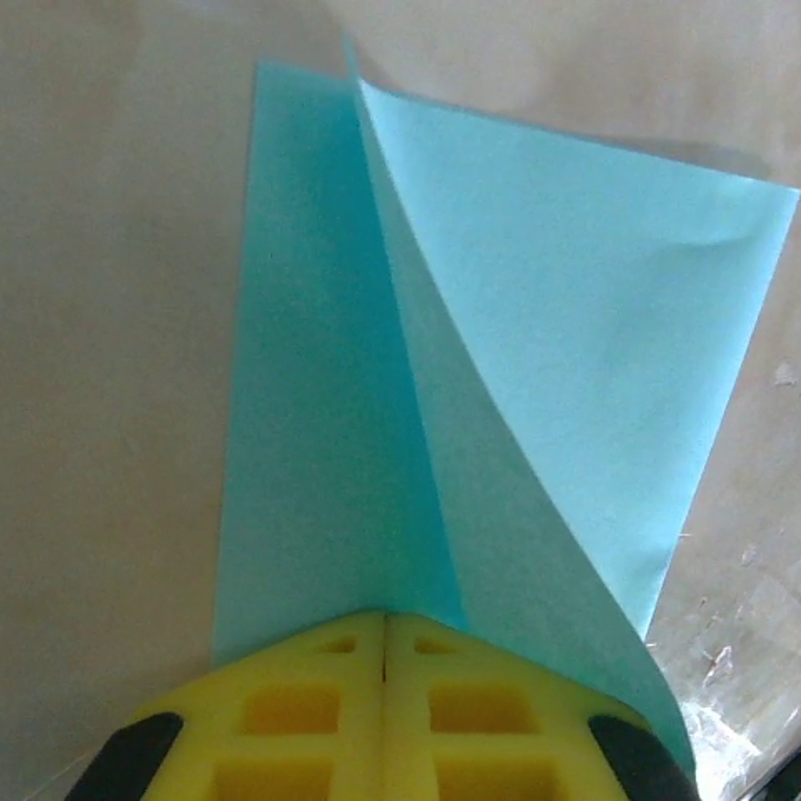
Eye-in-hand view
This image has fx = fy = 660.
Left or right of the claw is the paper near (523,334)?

Right

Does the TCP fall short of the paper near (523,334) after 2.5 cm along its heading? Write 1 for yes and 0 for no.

0

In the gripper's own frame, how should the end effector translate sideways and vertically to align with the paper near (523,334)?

Right by 1.8 cm; up by 4.2 cm

